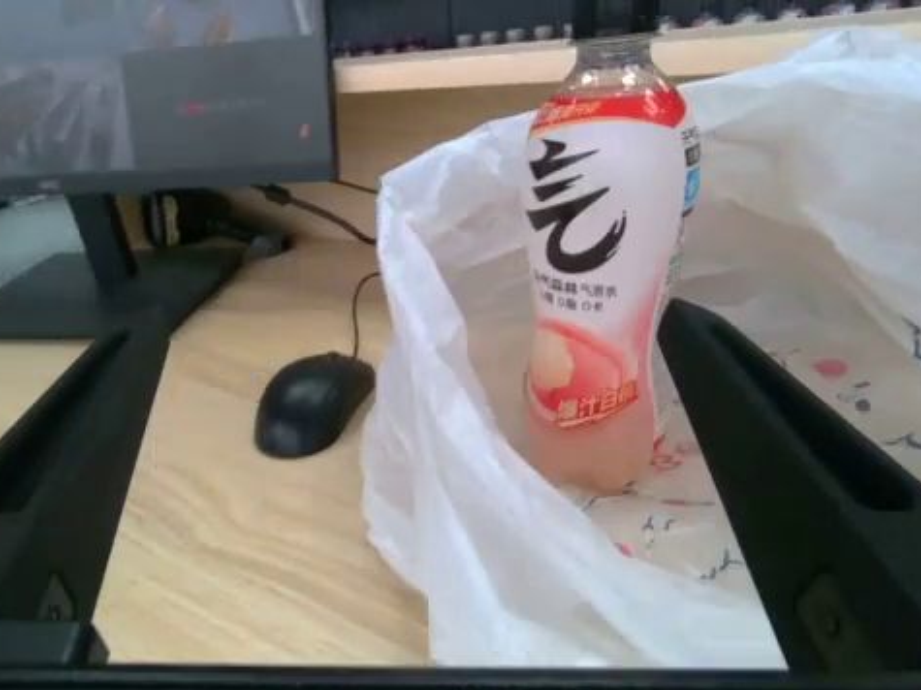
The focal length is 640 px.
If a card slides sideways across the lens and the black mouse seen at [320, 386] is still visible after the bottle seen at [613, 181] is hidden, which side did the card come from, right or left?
right
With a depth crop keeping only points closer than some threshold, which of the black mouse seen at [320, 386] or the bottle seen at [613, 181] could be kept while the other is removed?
the bottle
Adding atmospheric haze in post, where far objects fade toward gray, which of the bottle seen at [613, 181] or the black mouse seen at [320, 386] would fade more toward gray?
the black mouse
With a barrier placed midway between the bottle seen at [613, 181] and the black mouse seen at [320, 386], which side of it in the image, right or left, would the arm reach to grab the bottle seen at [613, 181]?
right
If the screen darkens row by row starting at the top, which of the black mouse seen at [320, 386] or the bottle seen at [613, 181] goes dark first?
the bottle
